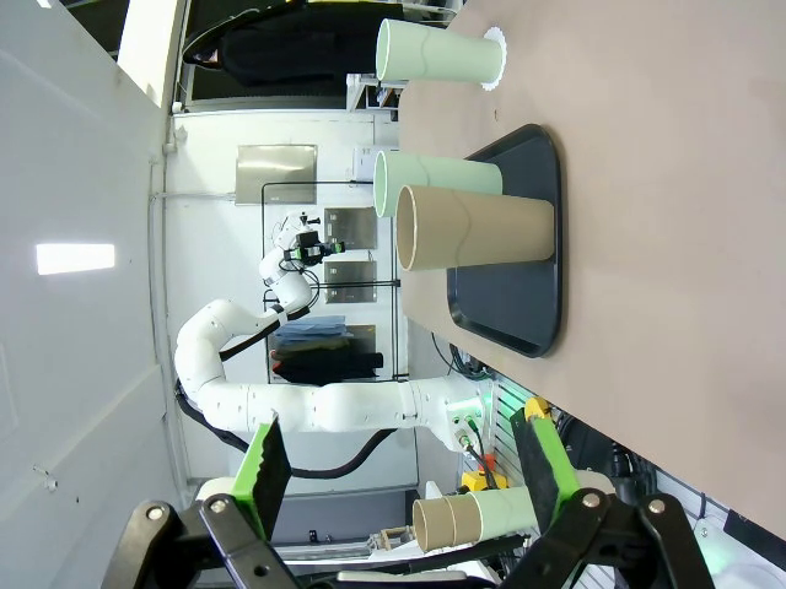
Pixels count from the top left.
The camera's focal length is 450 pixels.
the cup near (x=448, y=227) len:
6 inches.
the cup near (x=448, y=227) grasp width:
3 inches.
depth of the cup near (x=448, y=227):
16 inches.
